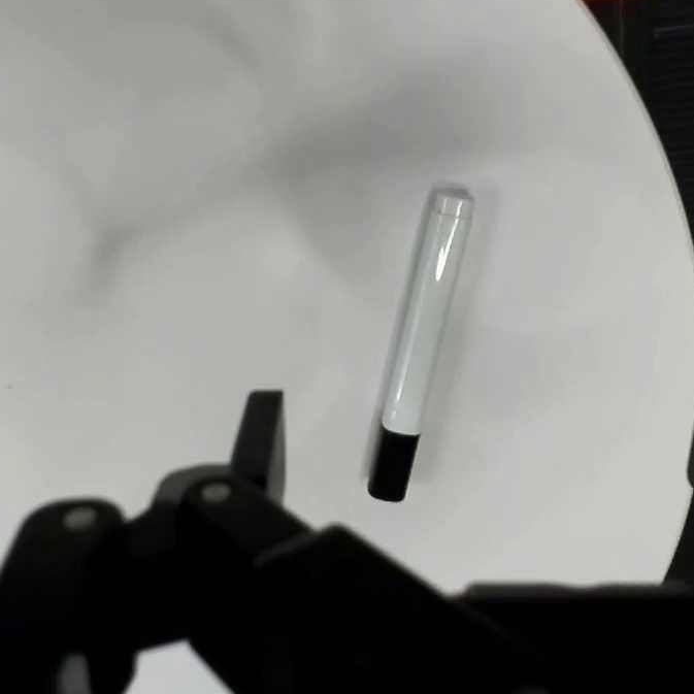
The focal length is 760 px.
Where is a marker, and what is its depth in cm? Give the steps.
Location: (445, 221)
Edges: (385, 499), (454, 187)
Size in pixels = √((454 - 385)² + (499 - 187)²) = 320 px
Actual size ≈ 14.4 cm
Distance from the camera = focal length × actual size / size in pixels = 760 × 14.4 / 320 = 34.2 cm
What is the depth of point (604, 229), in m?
0.332
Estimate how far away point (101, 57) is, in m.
0.298
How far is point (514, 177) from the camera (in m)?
0.322
